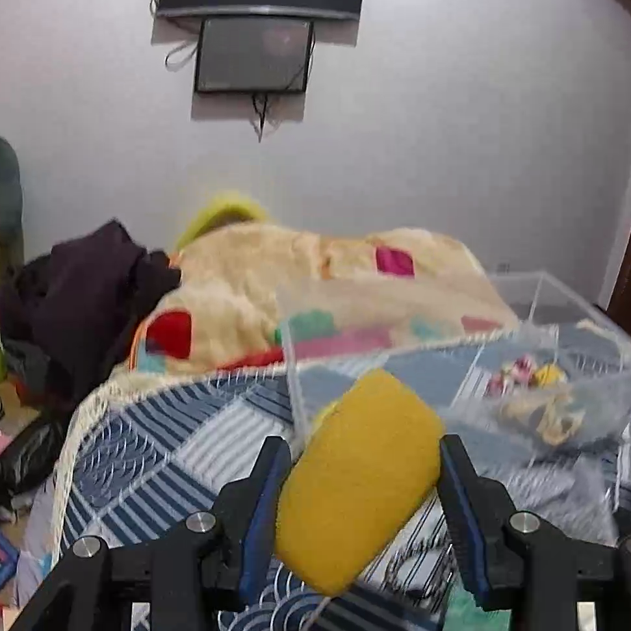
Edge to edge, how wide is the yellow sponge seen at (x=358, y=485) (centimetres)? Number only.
3.5
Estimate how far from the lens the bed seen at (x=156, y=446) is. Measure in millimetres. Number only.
261
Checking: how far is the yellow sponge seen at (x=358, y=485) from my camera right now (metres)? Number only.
0.099
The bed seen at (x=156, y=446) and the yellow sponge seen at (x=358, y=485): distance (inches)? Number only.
8.9
